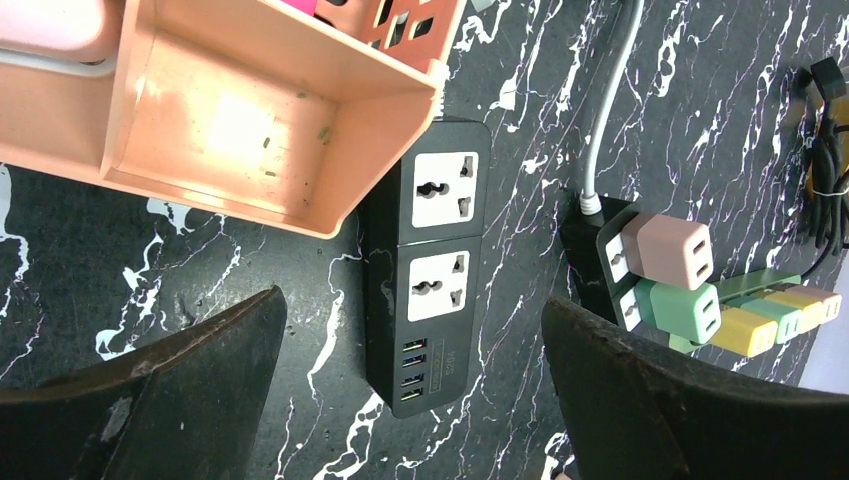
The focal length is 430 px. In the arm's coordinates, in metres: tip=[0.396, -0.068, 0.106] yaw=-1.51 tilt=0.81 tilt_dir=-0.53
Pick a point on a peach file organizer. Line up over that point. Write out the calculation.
Peach file organizer: at (250, 130)
Where the gripper would land: (324, 244)
Gap right in the picture ≈ -0.033 m
Gap up in the picture ≈ 0.056 m
Picture right, in the arm's axes = (cos(yaw), sin(yaw)) = (cos(-1.51), sin(-1.51)) = (0.061, -0.998)
Picture up, in the arm's axes = (-sin(yaw), cos(yaw)) = (0.998, 0.061)
Move = gap right × picture right + gap up × picture up = -0.033 × (0.061, -0.998) + 0.056 × (0.998, 0.061) = (0.054, 0.036) m
New position = tip + move = (0.396, -0.068) + (0.054, 0.036) = (0.450, -0.032) m
Distance to move = √(0.054² + 0.036²) = 0.065 m
Lined up before moving (within 0.02 m)? 0.065 ≥ 0.02, so no
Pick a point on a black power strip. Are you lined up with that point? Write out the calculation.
Black power strip: at (426, 250)
Where the gripper would land: (324, 244)
Gap right in the picture ≈ 0.035 m
Gap up in the picture ≈ 0.001 m
Picture right, in the arm's axes = (cos(yaw), sin(yaw)) = (cos(-1.51), sin(-1.51)) = (0.061, -0.998)
Picture up, in the arm's axes = (-sin(yaw), cos(yaw)) = (0.998, 0.061)
Move = gap right × picture right + gap up × picture up = 0.035 × (0.061, -0.998) + 0.001 × (0.998, 0.061) = (0.003, -0.035) m
New position = tip + move = (0.396, -0.068) + (0.003, -0.035) = (0.399, -0.103) m
Distance to move = √(0.003² + (-0.035)²) = 0.035 m
Lined up (within 0.02 m)? 0.035 ≥ 0.02, so no
